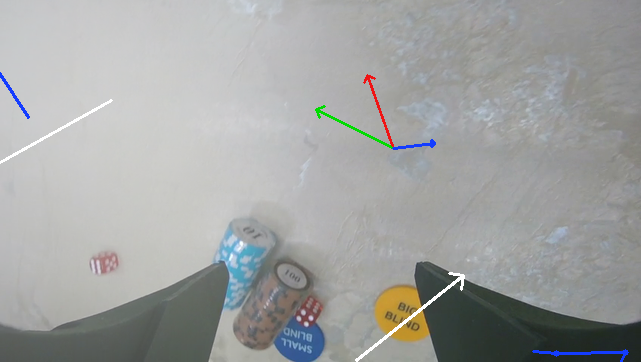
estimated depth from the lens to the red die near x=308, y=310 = 11 inches
